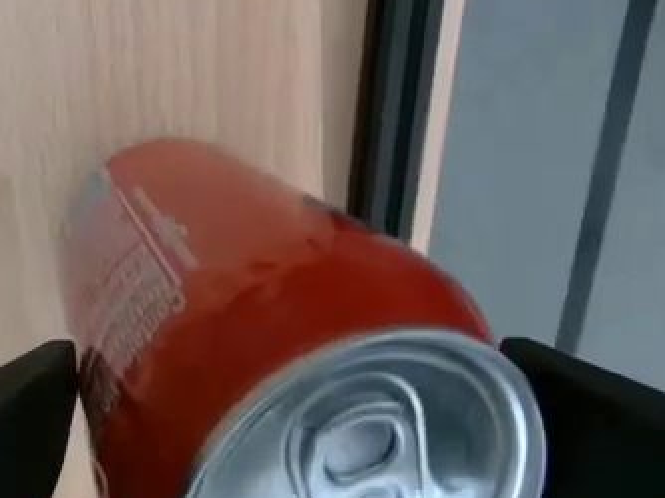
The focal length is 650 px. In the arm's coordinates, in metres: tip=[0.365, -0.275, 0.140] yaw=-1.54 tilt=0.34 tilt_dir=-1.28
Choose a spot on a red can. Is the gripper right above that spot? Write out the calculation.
Red can: at (239, 385)
Going straight down, the gripper lands at: (299, 360)
Offset right in the picture ≈ -0.019 m
Offset up in the picture ≈ 0.011 m, ignoring height (the point only appears below the landing spot because of the viewpoint)
Picture right, in the arm's axes = (cos(yaw), sin(yaw)) = (cos(-1.54), sin(-1.54)) = (0.031, -1.000)
Picture up, in the arm's axes = (-sin(yaw), cos(yaw)) = (1.000, 0.031)
Move = offset right * picture right + offset up * picture up = -0.019 * (0.031, -1.000) + 0.011 * (1.000, 0.031) = (0.010, 0.019) m
Target = tip + move = (0.365, -0.275) + (0.010, 0.019) = (0.375, -0.256) m
Length of the move = sqrt(0.010^2 + 0.019^2) = 0.021 m
Lined up (within 0.02 m)? 0.021 >= 0.02, so no
